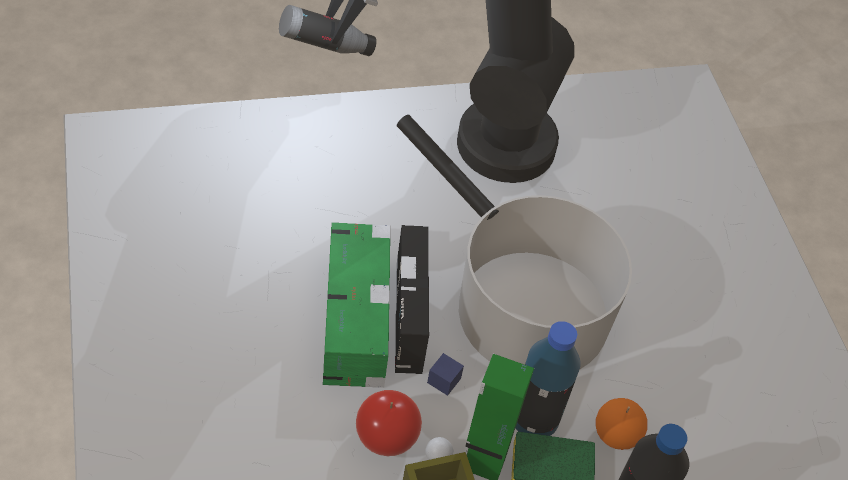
I want the one farther from the camera, the bottle at (x=323, y=32) or the ball at (x=438, y=448).
Answer:
I think the bottle.
Point (x=477, y=384) — depth (m)?
Answer:
I'd say 1.46 metres.
I need to know: is the box at (x=496, y=415) over 0.7 metres from the camera?
Answer:
yes
Is point (x=490, y=163) nearer to the point the photo was taken from than point (x=526, y=422)?
Answer:
no
